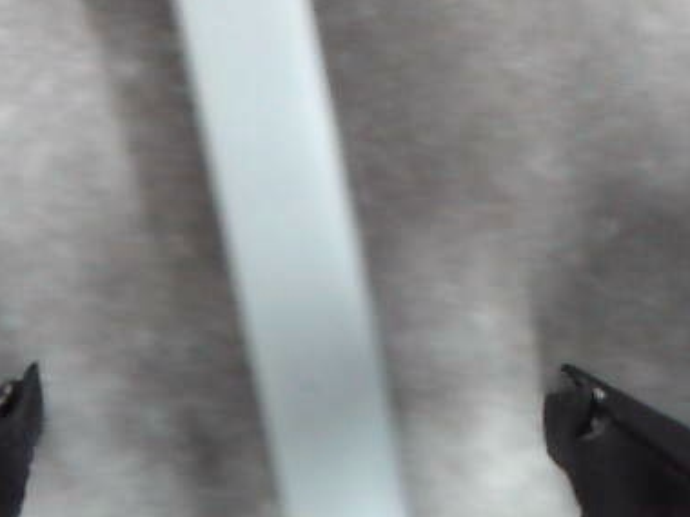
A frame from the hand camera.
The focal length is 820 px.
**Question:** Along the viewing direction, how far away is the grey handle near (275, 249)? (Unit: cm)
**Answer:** 12.5 centimeters

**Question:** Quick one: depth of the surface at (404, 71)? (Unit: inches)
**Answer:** 5.5 inches

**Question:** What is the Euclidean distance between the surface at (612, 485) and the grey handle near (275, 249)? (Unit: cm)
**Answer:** 5.7 centimeters

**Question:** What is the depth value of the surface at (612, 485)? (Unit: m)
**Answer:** 0.116 meters

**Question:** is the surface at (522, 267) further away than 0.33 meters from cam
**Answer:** No

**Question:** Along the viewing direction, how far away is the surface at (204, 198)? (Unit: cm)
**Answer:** 13.6 centimeters

